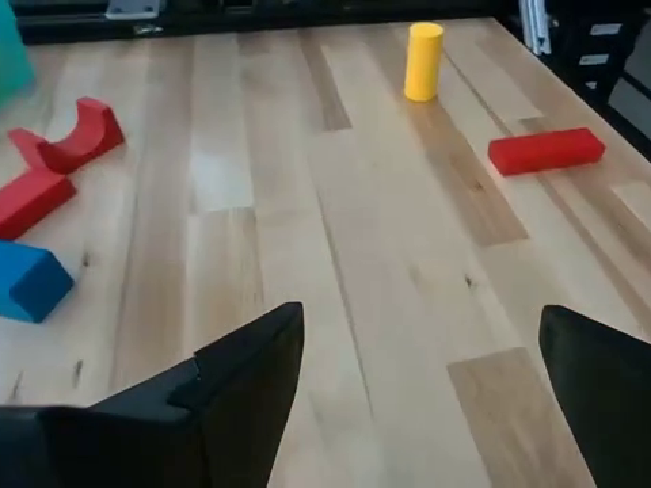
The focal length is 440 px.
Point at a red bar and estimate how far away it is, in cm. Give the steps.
Position in the image: (547, 151)
Opposite edges: (488, 159), (603, 143)
Apparent size = √((603 − 488)² + (159 − 143)²) = 116 px
Actual size ≈ 9.6 cm
Depth = focal length × actual size / apparent size = 440 × 9.6 / 116 = 36.4 cm
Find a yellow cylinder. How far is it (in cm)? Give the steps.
Position in the image: (422, 61)
Opposite edges: (406, 61), (440, 63)
Apparent size = √((440 − 406)² + (63 − 61)²) = 34 px
Actual size ≈ 3.0 cm
Depth = focal length × actual size / apparent size = 440 × 3.0 / 34 = 38.8 cm
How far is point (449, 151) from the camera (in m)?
0.359
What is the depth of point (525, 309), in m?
0.258
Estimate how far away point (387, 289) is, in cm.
26.3
